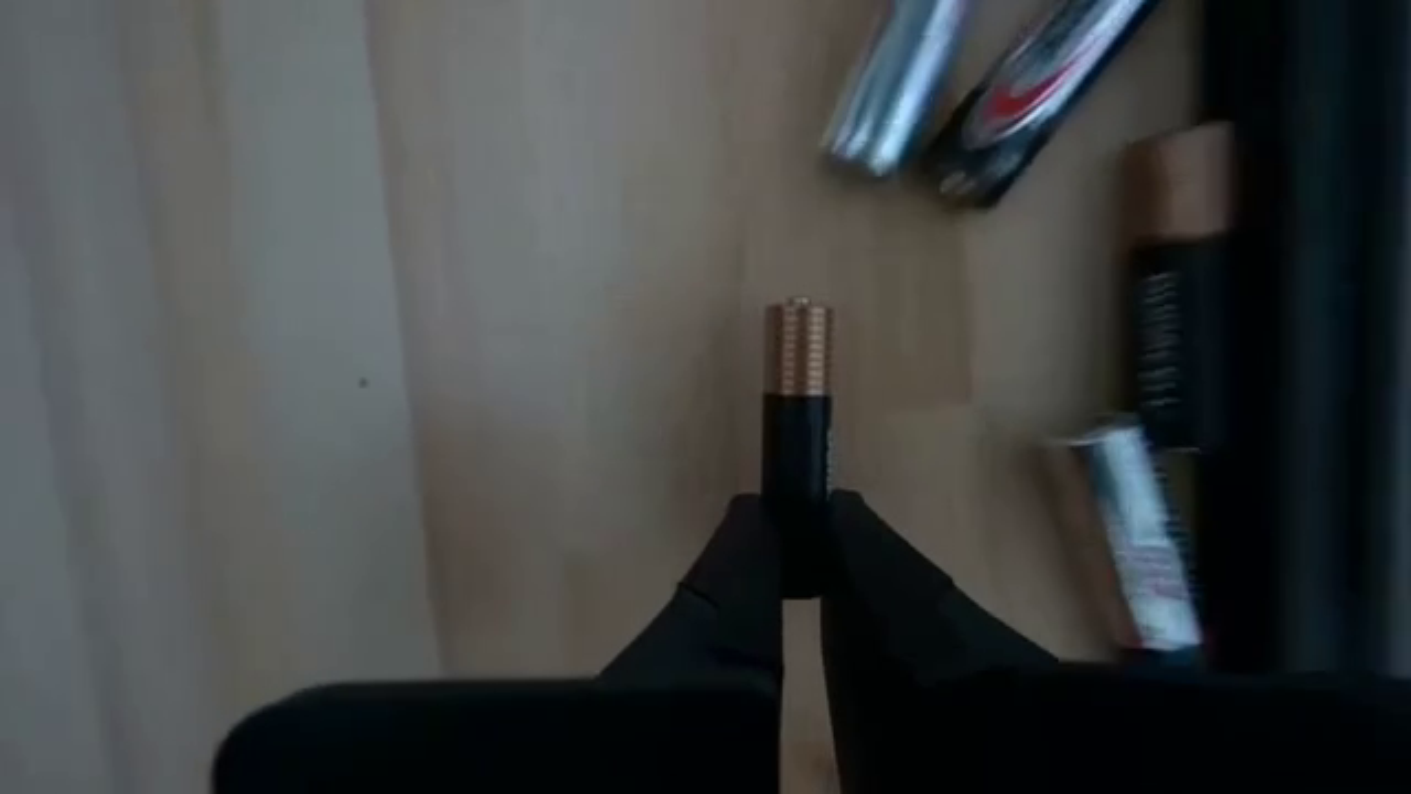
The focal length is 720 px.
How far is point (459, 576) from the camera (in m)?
0.117
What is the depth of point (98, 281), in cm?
11.1
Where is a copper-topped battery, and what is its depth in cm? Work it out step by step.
Location: (796, 318)
Endpoints: (799, 298), (799, 395)
Span in pixels = 395 - 298 = 97 px
True span ≈ 1.4 cm
Distance = focal length · true span / span in pixels = 720 · 1.4 / 97 = 10.4 cm
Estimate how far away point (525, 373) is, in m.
0.115
